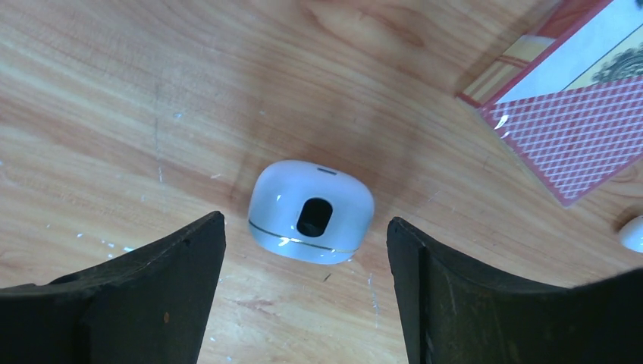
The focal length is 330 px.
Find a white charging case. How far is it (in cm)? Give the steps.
Pixel: (311, 210)
Opposite edges: (252, 195), (367, 230)
Size in the image = √((367 − 252)² + (230 − 195)²) = 120 px
True size ≈ 5.2 cm
Distance from the camera = focal length × true size ÷ size in the image = 330 × 5.2 ÷ 120 = 14.3 cm
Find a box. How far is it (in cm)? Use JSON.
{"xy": [554, 96], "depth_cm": 11.5}
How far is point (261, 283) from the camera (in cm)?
18.4
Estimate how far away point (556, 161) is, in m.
0.127
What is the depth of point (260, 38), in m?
0.124
